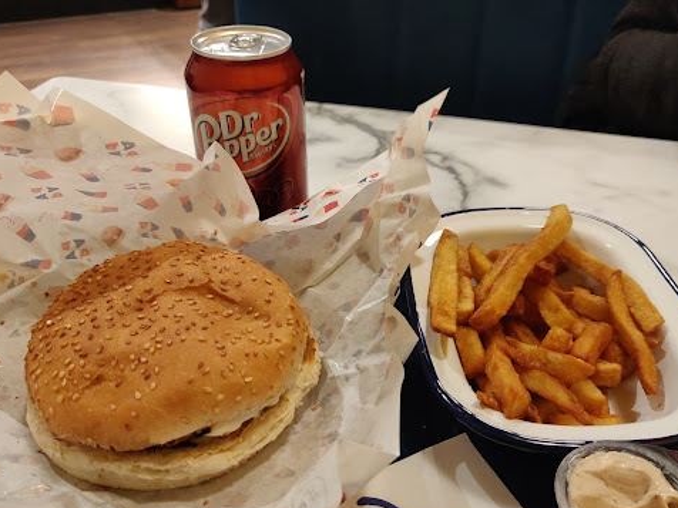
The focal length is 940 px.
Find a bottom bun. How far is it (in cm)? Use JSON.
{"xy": [184, 454], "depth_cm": 38.3}
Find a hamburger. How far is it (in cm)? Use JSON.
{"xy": [167, 366], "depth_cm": 38.3}
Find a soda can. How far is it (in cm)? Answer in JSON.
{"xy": [251, 108], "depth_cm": 45.4}
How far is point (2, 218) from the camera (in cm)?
44.6
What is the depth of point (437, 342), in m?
0.411
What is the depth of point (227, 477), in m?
0.394
